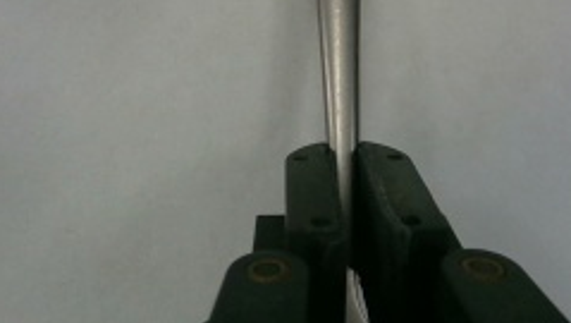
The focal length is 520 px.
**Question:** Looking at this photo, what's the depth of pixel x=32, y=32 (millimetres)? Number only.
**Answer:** 121

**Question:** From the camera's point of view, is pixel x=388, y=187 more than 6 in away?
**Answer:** No

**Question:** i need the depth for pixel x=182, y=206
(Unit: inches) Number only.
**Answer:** 4.8

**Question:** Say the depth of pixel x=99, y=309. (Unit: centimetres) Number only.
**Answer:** 12.1

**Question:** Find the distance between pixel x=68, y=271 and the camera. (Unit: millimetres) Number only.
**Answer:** 121

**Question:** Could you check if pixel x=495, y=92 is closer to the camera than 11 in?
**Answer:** Yes

